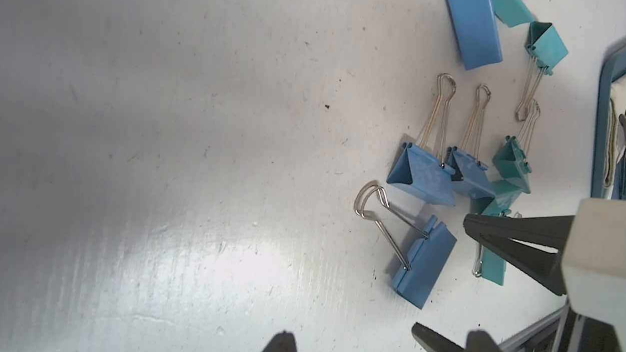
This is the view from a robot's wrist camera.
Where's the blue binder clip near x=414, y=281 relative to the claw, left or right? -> Right.
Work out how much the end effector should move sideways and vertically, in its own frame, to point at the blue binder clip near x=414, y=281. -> Right: 0.034 meters; down: 0.086 meters.
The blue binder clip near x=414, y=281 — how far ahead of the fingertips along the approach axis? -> 0.100 meters.
